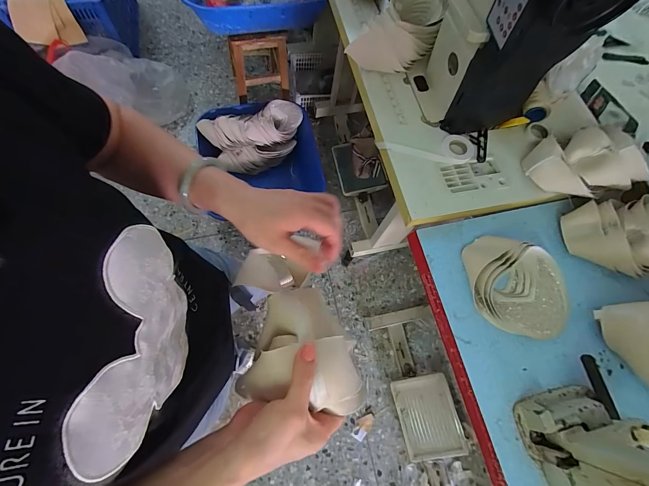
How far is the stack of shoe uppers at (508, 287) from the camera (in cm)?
60.6
